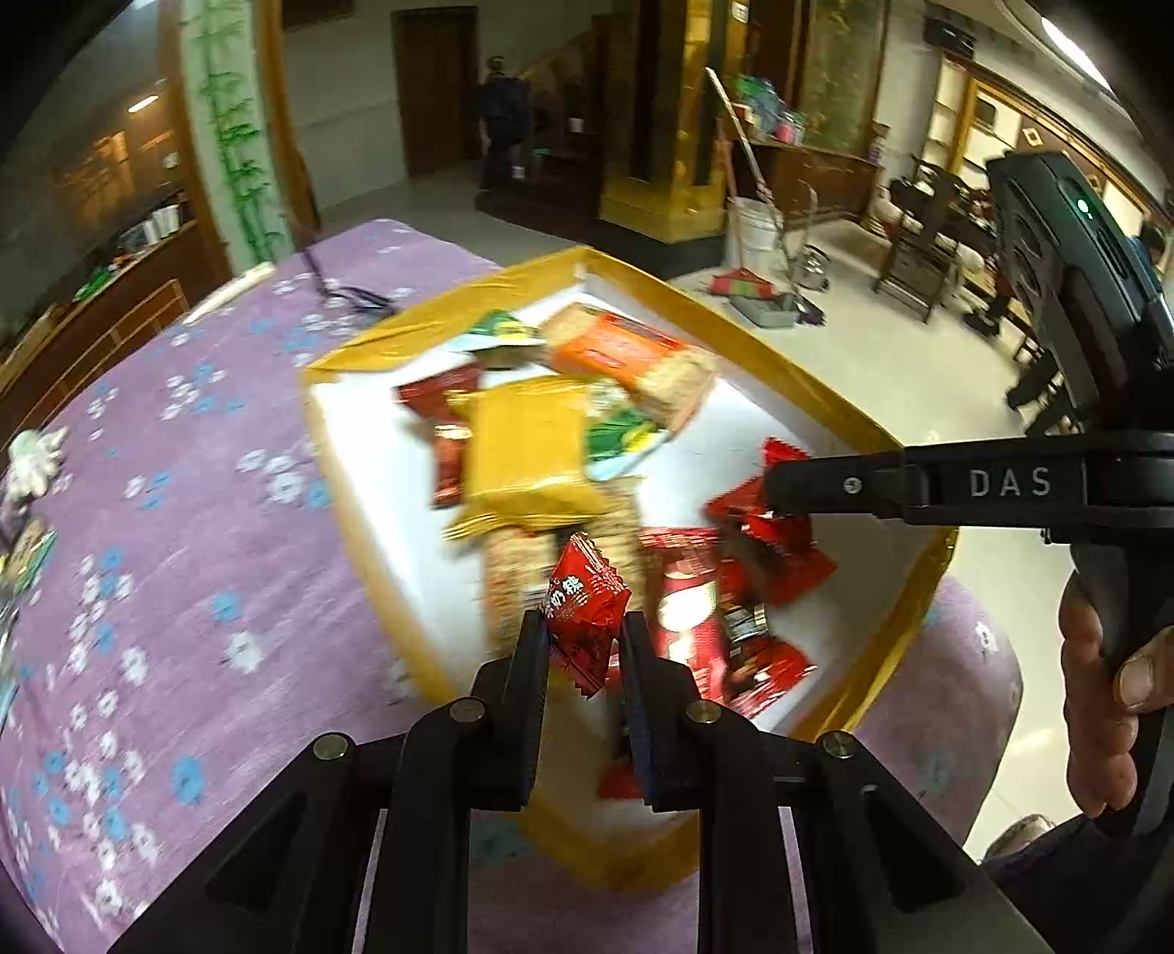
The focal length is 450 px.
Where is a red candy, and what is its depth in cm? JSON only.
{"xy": [584, 602], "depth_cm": 10.8}
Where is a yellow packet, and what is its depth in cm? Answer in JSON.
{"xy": [525, 448], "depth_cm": 17.9}
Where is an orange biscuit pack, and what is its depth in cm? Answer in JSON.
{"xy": [632, 360], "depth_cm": 25.3}
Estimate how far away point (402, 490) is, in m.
0.230
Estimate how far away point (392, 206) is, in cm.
284.7
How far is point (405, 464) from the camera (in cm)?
24.0
